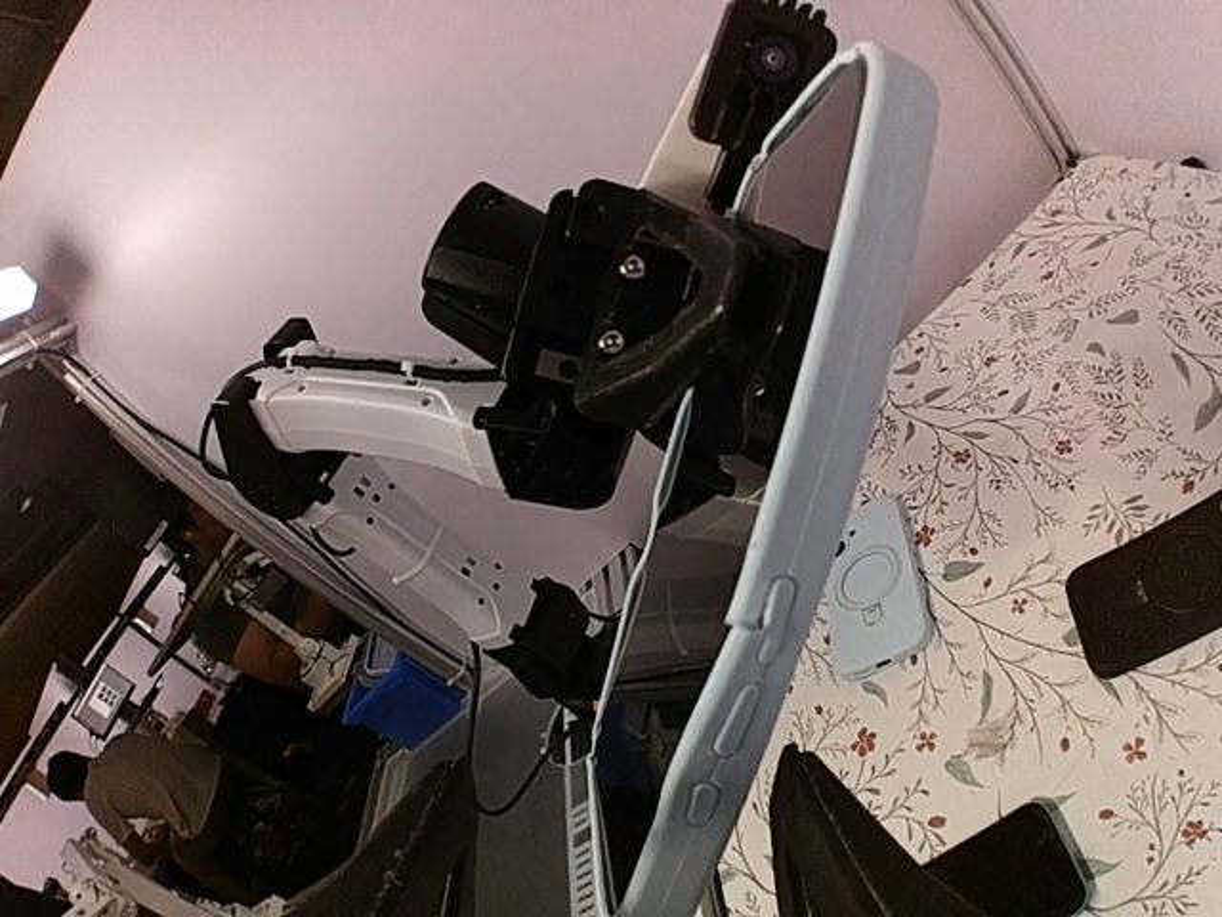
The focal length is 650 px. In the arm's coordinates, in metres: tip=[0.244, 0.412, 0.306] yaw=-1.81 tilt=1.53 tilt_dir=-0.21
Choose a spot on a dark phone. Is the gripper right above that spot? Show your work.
Dark phone: pixel (1016, 870)
Going straight down, the gripper lands: below the picture
Offset right in the picture ~ -0.001 m
Offset up in the picture ~ 0.054 m
Picture right, in the arm's axes = (cos(yaw), sin(yaw)) = (cos(-1.81), sin(-1.81)) = (-0.237, -0.972)
Picture up, in the arm's axes = (-sin(yaw), cos(yaw)) = (0.972, -0.237)
Move = offset right * picture right + offset up * picture up = -0.001 * (-0.237, -0.972) + 0.054 * (0.972, -0.237) = (0.053, -0.012) m
Goal = tip + move = (0.244, 0.412) + (0.053, -0.012) = (0.297, 0.400) m
Distance to move = sqrt(0.053**2 + (-0.012)**2) = 0.054 m
Lined up (within 0.02 m)? 0.054 >= 0.02, so no
